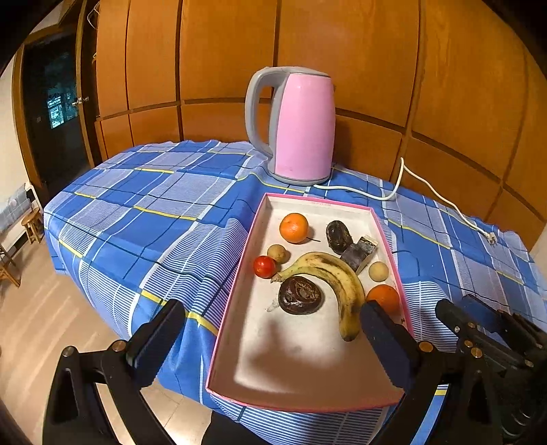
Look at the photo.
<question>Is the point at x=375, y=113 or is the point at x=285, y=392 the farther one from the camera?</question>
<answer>the point at x=375, y=113</answer>
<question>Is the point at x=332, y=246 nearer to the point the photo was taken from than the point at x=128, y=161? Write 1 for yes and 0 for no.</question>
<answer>1</answer>
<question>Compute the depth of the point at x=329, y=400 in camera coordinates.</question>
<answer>14.3 cm</answer>
